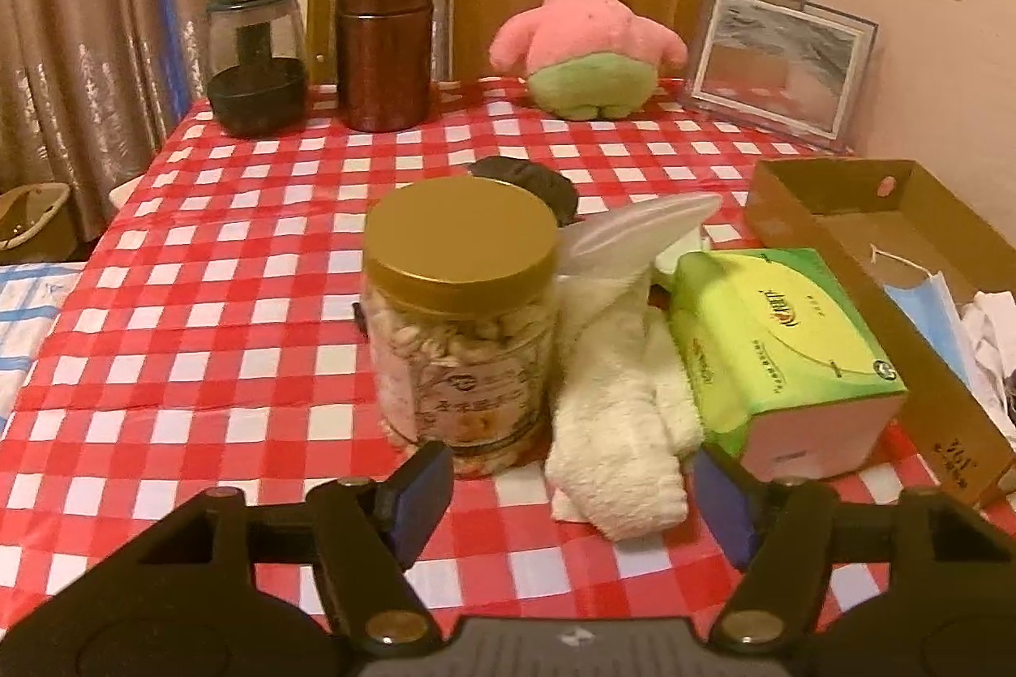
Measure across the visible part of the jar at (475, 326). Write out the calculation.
Actual span ≈ 9.0 cm
Opposite edges: (367, 323), (553, 329)
Span in the image = sqrt((553 - 367)^2 + (329 - 323)^2) = 186 px
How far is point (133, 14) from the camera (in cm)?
117.3
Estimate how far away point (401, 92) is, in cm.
62.7
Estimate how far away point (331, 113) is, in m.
0.67
